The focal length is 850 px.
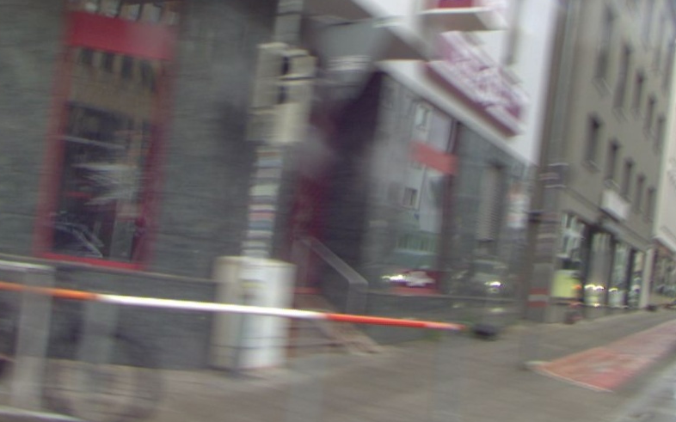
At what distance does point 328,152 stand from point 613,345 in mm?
10584

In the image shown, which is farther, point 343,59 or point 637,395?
point 637,395

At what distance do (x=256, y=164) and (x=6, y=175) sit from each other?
8.29ft

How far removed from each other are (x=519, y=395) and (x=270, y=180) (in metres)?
3.96

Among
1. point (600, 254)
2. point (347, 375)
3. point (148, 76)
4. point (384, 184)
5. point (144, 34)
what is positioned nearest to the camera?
point (144, 34)

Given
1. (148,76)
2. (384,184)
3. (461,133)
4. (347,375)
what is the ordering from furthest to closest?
1. (461,133)
2. (148,76)
3. (384,184)
4. (347,375)

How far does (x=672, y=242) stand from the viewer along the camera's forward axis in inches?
1904

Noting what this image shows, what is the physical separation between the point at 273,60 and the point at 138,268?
226 centimetres

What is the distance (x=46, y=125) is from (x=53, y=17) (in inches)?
37.5

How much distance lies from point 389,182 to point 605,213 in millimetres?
17716

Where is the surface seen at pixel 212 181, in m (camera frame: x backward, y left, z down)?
(-8.13, 1.22, -0.27)

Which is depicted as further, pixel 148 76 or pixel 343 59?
pixel 148 76

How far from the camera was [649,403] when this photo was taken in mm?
11767

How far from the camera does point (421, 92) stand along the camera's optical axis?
13.2 meters

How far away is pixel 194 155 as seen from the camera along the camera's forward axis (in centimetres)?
801

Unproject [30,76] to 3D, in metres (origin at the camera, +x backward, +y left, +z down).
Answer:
(-7.53, 2.80, -1.19)

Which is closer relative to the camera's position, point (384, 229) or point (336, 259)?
point (336, 259)

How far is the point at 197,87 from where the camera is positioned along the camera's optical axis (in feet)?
26.4

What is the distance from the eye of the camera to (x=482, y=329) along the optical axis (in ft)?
51.8

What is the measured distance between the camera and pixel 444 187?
599 inches

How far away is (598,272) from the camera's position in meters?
28.9

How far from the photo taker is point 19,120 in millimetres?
7504

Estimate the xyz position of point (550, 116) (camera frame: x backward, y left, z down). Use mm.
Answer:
(-22534, -5333, -2285)
